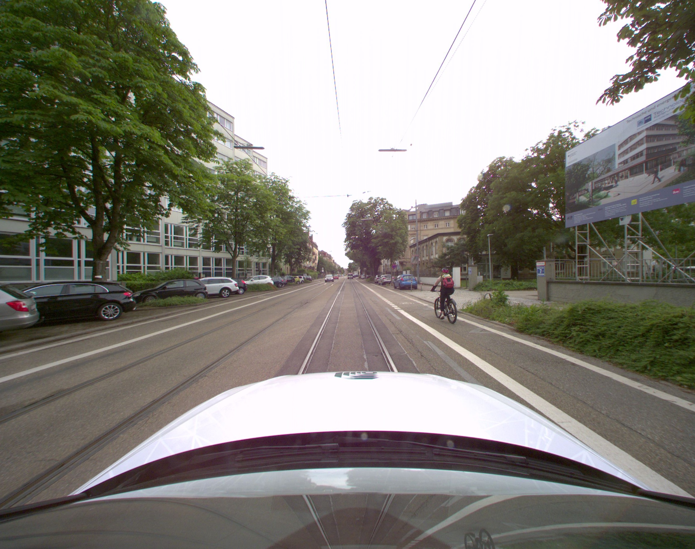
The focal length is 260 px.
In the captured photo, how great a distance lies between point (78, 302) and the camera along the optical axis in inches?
345

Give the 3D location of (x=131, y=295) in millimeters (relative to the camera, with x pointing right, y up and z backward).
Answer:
(-8475, -864, -9965)

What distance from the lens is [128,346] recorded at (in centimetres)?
587

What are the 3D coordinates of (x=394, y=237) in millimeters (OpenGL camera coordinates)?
(5302, 4416, -32969)

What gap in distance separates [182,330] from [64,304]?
4649 millimetres

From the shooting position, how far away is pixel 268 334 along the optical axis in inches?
261

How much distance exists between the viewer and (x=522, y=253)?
27.1 m

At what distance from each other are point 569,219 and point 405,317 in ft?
30.7

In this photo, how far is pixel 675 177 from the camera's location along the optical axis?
26.4ft

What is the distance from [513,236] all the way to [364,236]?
26.9 meters

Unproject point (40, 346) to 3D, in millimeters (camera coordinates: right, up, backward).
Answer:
(-7467, -1739, -6216)

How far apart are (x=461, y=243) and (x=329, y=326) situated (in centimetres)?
3347

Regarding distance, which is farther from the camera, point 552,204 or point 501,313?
point 552,204

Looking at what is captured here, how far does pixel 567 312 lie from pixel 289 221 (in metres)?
33.2

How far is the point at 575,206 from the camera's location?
452 inches

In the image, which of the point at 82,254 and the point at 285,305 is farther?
the point at 82,254

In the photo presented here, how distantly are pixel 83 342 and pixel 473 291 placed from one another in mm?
20178

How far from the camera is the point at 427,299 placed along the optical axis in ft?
51.5

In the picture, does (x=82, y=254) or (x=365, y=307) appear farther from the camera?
(x=82, y=254)

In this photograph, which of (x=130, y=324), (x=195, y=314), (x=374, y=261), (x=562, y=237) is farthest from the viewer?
(x=374, y=261)

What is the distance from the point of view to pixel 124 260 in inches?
1016

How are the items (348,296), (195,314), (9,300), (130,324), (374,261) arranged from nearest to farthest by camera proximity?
(9,300) → (130,324) → (195,314) → (348,296) → (374,261)

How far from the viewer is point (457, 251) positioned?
35.3 metres
